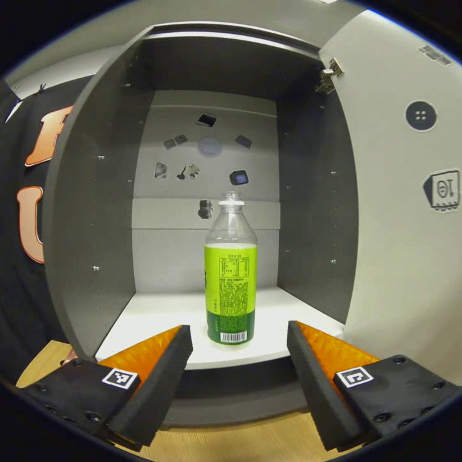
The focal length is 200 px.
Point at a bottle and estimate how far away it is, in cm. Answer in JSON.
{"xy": [230, 252], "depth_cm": 22.0}
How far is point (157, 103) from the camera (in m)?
0.448
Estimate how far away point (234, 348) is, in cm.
22.5
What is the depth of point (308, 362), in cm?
8.5
